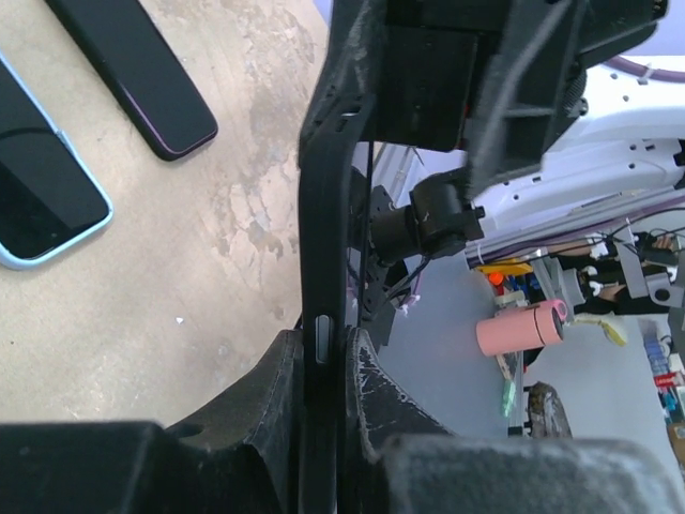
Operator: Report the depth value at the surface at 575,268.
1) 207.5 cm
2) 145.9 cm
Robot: 2) 145.9 cm
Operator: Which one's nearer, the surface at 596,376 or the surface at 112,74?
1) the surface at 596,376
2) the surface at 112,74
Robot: 2) the surface at 112,74
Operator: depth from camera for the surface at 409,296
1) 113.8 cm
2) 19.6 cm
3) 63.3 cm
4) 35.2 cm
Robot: 3) 63.3 cm
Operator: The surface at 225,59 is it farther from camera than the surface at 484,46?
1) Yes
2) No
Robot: 1) Yes
